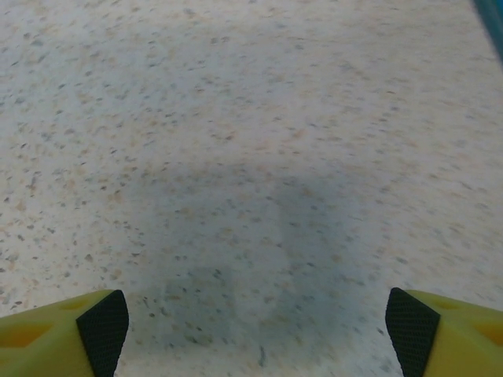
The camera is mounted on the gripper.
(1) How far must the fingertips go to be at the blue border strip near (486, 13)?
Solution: about 27.6 cm
